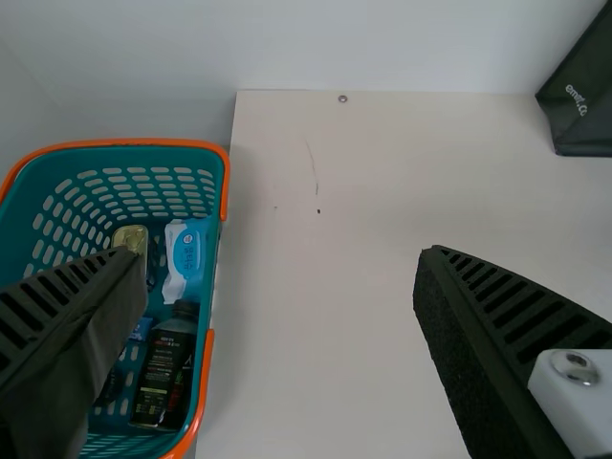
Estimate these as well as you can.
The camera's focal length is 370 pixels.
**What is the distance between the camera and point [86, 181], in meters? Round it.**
0.53

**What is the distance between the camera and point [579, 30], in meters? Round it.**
0.50

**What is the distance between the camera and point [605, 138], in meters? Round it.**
0.52

